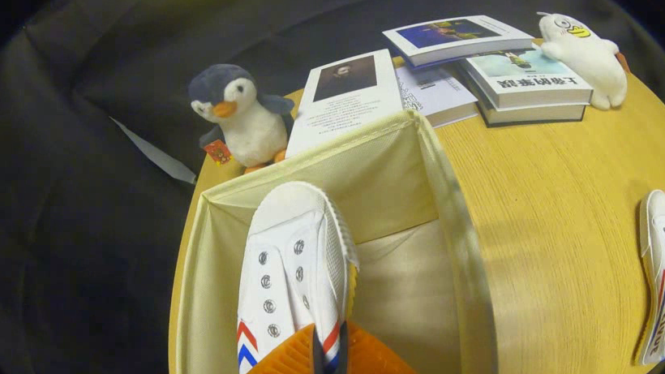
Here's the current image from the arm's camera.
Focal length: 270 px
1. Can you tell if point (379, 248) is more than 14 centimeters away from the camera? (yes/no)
yes
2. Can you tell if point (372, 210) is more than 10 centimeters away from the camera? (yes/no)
yes
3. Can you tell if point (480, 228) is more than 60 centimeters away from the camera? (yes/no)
no
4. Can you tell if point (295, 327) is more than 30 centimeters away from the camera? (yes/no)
no
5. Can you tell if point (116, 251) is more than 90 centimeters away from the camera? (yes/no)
no
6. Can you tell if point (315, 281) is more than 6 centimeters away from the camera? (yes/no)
yes
